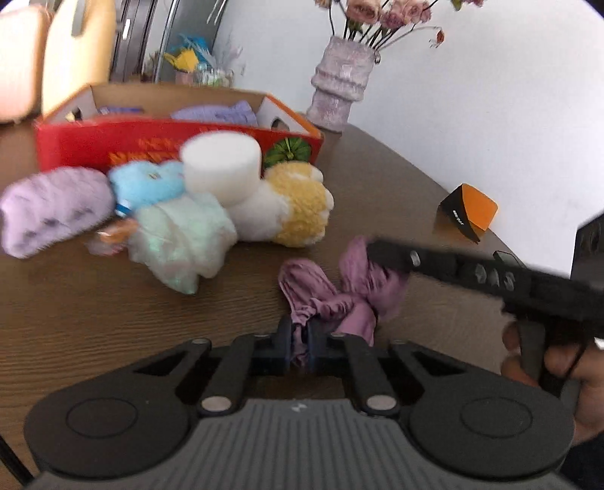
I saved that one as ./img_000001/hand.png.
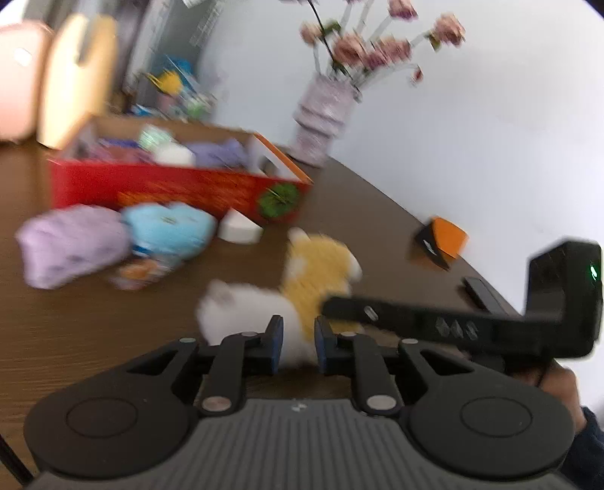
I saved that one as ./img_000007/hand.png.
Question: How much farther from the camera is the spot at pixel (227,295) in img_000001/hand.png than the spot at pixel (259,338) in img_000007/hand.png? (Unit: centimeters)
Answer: 9.6 cm

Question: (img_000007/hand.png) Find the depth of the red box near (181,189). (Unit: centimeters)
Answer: 29.1 cm

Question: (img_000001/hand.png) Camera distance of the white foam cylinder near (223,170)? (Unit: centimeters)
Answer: 18.2 cm

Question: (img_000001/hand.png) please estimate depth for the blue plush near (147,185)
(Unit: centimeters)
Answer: 19.8 cm

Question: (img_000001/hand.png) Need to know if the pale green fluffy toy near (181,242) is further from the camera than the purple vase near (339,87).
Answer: no

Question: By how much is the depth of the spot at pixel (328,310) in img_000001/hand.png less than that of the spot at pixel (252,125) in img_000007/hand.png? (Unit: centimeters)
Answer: 128.4 cm

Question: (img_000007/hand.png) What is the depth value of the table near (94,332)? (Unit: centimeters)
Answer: 16.3 cm

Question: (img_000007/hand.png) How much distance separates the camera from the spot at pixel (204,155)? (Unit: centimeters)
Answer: 42.6 cm

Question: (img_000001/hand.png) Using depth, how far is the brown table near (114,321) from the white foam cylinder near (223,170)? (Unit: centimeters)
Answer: 12.3 cm

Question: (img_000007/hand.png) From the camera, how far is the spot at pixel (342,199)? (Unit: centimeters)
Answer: 59.3 cm

